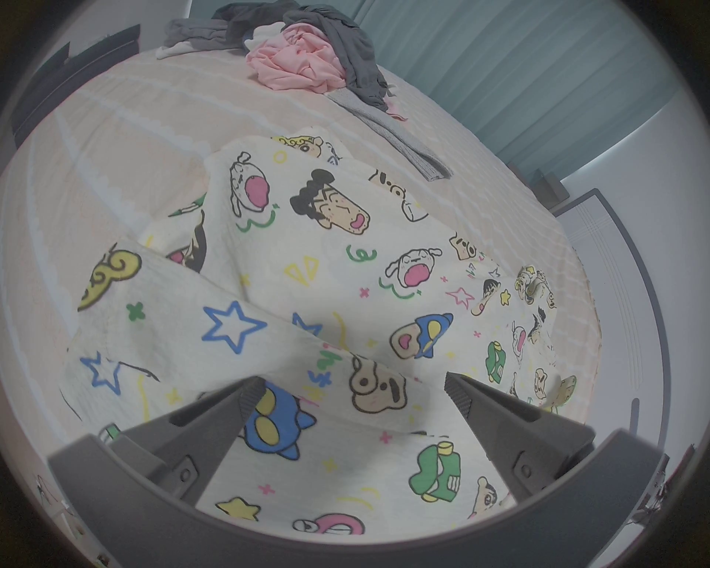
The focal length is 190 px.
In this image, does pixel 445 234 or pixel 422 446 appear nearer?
pixel 422 446

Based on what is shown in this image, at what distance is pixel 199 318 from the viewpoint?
6.9 centimetres

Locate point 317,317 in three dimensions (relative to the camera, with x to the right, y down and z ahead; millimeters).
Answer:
(-23, 20, 115)

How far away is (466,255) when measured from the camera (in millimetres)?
182

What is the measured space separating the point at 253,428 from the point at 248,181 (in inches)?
5.86

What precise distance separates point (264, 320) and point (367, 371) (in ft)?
0.195

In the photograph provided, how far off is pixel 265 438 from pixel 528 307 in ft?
1.161

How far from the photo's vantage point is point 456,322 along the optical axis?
155 mm

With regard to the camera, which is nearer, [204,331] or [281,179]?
[204,331]

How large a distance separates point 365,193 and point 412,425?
0.569 feet

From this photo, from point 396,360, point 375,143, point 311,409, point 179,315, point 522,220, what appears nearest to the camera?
point 179,315

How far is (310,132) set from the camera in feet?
0.523

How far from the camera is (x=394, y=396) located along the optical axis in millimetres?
99

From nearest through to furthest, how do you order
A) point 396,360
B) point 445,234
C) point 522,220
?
1. point 396,360
2. point 445,234
3. point 522,220

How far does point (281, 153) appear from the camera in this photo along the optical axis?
132mm

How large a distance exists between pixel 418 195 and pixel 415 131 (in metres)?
0.229

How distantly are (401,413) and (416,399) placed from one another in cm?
1.4

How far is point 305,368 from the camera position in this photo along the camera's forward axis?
87mm

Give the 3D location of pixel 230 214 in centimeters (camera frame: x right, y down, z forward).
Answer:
(-7.2, -4.1, 9.6)

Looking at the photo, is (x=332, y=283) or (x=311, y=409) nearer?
(x=311, y=409)

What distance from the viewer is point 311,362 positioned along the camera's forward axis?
0.089m

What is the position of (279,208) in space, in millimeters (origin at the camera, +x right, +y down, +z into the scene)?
(-54, -54, 127)

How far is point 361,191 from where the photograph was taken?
0.150 meters
